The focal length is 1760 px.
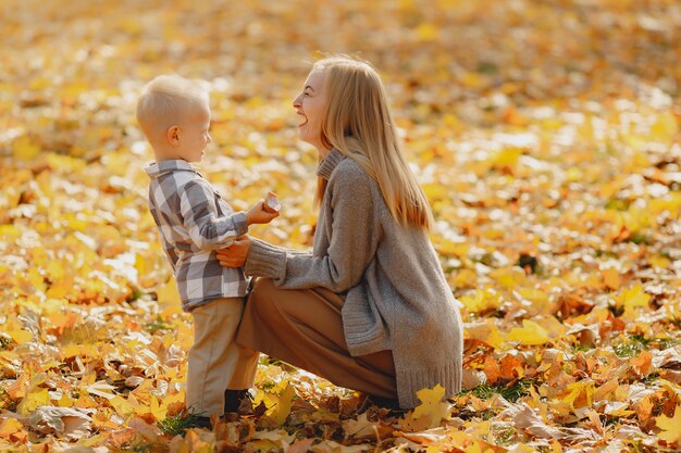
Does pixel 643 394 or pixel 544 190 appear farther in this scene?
pixel 544 190

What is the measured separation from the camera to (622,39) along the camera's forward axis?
2067cm

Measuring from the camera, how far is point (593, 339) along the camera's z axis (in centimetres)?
716

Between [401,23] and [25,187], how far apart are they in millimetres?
11193

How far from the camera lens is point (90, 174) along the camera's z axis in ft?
38.7

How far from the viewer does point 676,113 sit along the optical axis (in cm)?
1506

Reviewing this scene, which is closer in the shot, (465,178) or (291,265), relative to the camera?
(291,265)

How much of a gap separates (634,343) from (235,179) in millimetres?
5216

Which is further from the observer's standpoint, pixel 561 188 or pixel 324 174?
pixel 561 188

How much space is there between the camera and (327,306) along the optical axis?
5.88 meters

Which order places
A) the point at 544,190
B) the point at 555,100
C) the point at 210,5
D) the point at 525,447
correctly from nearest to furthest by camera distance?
the point at 525,447 → the point at 544,190 → the point at 555,100 → the point at 210,5

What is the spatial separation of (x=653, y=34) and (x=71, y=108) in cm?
916

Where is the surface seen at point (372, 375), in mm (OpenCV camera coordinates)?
(108, 503, 5937)

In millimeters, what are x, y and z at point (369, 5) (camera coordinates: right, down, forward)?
(378, -2893, 23031)

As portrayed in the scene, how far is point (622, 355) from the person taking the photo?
689cm

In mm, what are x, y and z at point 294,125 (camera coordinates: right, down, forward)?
(-384, -839, 14586)

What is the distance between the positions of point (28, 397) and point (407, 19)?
1637 cm

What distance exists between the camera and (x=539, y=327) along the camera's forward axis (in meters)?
6.97

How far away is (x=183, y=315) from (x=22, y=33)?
43.5ft

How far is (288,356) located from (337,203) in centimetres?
55

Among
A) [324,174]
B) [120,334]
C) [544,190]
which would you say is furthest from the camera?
[544,190]

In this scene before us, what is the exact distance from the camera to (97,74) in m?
16.7

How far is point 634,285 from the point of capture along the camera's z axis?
8375 millimetres
